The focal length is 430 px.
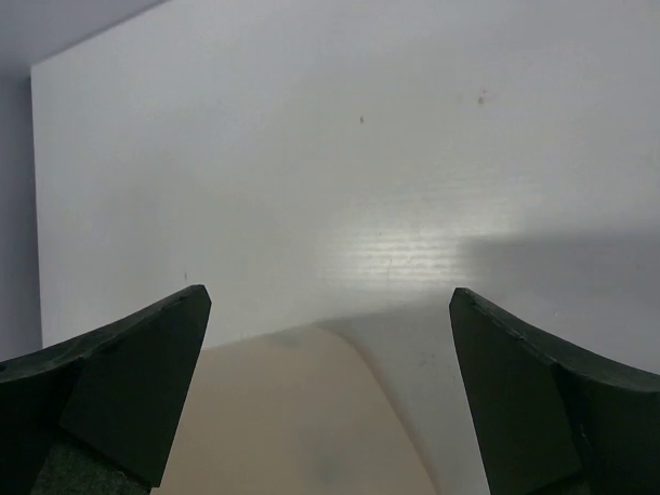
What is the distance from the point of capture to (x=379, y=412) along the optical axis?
296mm

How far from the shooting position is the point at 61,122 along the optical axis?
52.7 cm

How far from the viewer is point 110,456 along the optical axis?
9.3 centimetres

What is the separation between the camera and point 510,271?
0.805 ft

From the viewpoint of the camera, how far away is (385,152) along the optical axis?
28.8cm

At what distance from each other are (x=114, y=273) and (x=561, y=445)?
0.49m

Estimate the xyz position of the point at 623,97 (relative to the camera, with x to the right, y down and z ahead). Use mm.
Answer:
(152, -78, 212)

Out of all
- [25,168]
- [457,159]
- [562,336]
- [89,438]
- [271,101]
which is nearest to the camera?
[89,438]

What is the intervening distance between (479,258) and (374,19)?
0.18 meters

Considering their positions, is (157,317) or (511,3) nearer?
(157,317)

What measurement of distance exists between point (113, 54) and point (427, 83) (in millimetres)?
368

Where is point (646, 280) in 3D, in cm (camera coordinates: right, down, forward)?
(16.1, 1.7, 20.9)

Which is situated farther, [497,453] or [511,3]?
[511,3]

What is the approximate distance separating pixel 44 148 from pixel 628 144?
62.9cm

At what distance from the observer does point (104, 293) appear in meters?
0.49

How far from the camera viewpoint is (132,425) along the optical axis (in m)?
0.10

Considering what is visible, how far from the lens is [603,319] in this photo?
22.0 centimetres

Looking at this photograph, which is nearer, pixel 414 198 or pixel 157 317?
pixel 157 317

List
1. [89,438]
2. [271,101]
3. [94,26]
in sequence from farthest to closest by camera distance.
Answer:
1. [94,26]
2. [271,101]
3. [89,438]

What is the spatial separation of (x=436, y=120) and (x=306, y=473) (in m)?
0.28

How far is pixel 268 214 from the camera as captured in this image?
347 mm

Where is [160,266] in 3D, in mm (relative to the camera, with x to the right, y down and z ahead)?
(-169, 19, 429)

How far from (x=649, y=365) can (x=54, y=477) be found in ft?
0.82
